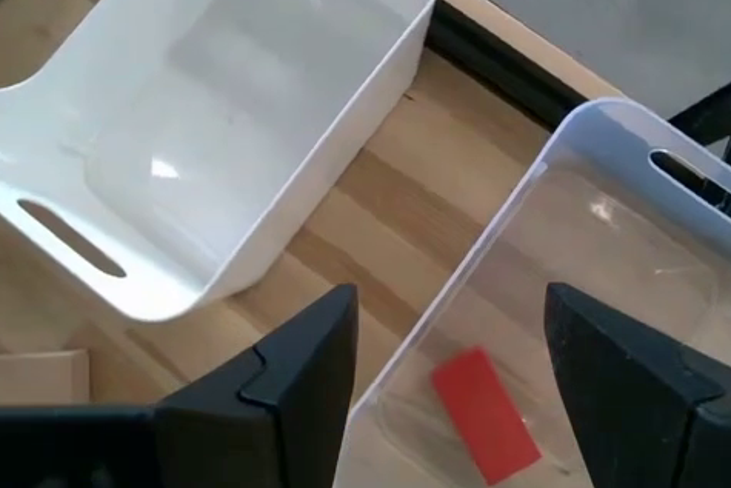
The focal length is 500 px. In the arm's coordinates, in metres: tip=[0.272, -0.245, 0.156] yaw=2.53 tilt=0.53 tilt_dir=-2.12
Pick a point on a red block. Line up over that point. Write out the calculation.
Red block: at (483, 414)
Where the gripper would land: (441, 304)
Offset right in the picture ≈ 0.020 m
Offset up in the picture ≈ -0.055 m
Picture right, in the arm's axes = (cos(yaw), sin(yaw)) = (cos(2.53), sin(2.53)) = (-0.819, 0.574)
Picture up, in the arm's axes = (-sin(yaw), cos(yaw)) = (-0.574, -0.819)
Move = offset right · picture right + offset up · picture up = 0.020 · (-0.819, 0.574) + (-0.055) · (-0.574, -0.819) = (0.015, 0.057) m
Target = tip + move = (0.272, -0.245) + (0.015, 0.057) = (0.287, -0.188) m
Length of the move = √(0.015² + 0.057²) = 0.059 m
Lined up to begin with (within 0.02 m)? 0.059 ≥ 0.02, so no
